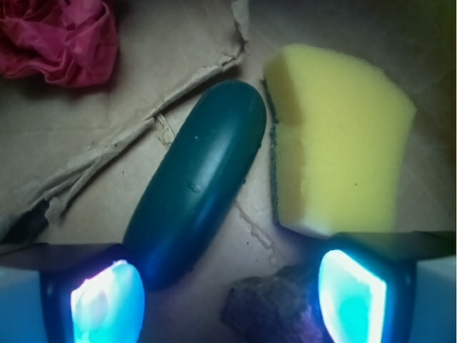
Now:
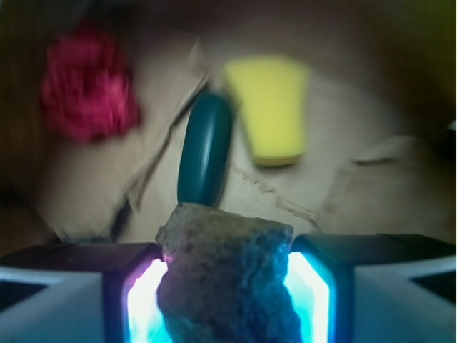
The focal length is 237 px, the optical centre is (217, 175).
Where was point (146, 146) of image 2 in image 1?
[107, 130]
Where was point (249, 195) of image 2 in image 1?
[249, 263]
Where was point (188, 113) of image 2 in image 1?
[192, 102]
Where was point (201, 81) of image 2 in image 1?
[230, 61]
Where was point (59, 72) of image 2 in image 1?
out of view
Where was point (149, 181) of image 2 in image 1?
[93, 190]
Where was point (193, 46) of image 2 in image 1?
[233, 4]
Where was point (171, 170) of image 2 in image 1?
[135, 183]
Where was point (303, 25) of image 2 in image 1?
[407, 37]
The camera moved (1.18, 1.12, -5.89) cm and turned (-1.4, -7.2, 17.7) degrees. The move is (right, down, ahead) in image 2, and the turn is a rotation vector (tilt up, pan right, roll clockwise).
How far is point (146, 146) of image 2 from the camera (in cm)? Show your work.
Same point in image 1: (107, 130)
Lens distortion: small
Without the rotation = (107, 130) rotated by (1.4, 7.2, -17.7) degrees = (132, 156)
Disparity in x = 132 − 146 = -14 px
Pixels from centre = 132 − 217 = -85 px
Depth = (focal length × move right − pixels from centre × move ahead) ÷ disparity = (237 × 1.18 − (-85) × (-5.89)) ÷ (-14) = (279.66 − 500.65) ÷ (-14) = -220.99 ÷ (-14) = 15.8 cm
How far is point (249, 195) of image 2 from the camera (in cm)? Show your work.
Same point in image 1: (249, 263)
Lens distortion: small
Without the rotation = (249, 263) rotated by (1.4, 7.2, -17.7) degrees = (304, 240)
Disparity in x = 304 − 249 = 55 px
Pixels from centre = 304 − 217 = 87 px
Depth = (focal length × move right − pixels from centre × move ahead) ÷ disparity = (237 × 1.18 − 87 × (-5.89)) ÷ 55 = (279.66 − (-512.43)) ÷ 55 = 792.09 ÷ 55 = 14.4 cm
